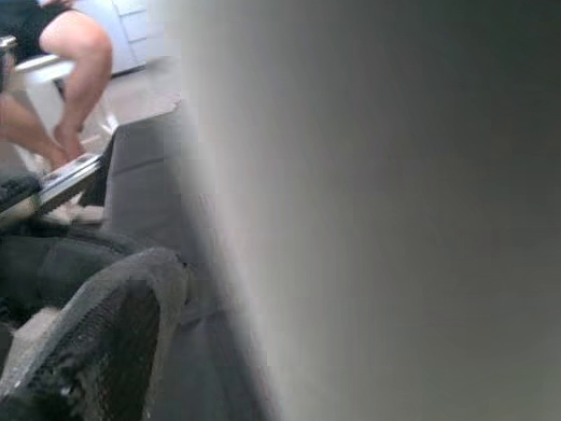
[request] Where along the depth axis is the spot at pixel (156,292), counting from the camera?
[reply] 3.1 inches.
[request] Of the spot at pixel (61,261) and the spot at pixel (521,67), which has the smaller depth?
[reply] The spot at pixel (521,67).
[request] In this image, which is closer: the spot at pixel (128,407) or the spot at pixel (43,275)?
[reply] The spot at pixel (128,407).
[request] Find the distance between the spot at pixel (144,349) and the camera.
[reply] 3.0 inches.
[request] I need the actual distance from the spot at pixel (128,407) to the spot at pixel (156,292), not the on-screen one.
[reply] 0.7 inches.
